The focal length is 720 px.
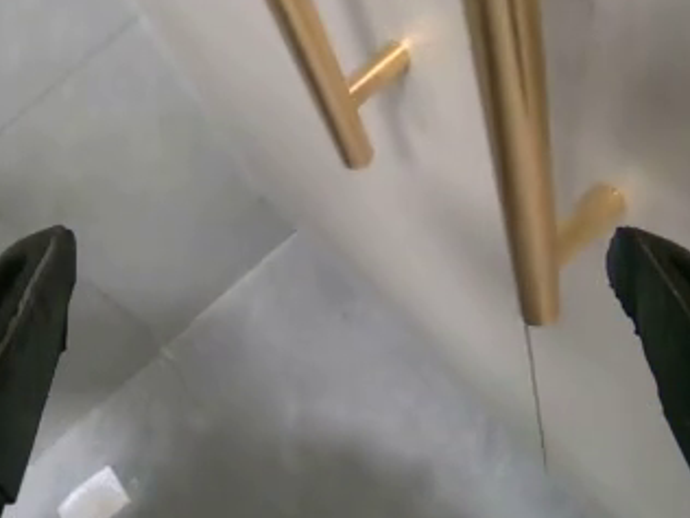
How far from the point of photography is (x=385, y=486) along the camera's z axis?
0.744m

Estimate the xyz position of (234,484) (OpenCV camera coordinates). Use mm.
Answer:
(-125, 254, 796)

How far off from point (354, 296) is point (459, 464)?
0.743 feet

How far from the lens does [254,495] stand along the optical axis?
0.784 meters

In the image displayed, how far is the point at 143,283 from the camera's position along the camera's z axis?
0.790m

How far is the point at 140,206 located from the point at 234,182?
10.8 centimetres

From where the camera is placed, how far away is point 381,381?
0.794m

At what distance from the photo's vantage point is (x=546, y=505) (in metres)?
0.691

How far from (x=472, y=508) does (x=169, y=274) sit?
409 mm

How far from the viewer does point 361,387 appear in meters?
0.797

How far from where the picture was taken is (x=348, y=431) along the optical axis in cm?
78.1

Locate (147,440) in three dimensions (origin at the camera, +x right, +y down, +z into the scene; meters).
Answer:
(-0.240, 0.221, 0.852)

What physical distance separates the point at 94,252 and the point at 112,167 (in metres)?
0.106

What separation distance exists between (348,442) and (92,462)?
33.2 cm

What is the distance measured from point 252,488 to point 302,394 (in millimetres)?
118

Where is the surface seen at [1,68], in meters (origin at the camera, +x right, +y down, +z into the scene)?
(-0.269, -0.149, 0.539)

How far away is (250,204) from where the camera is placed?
2.656ft

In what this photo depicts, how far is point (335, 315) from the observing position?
84.4cm
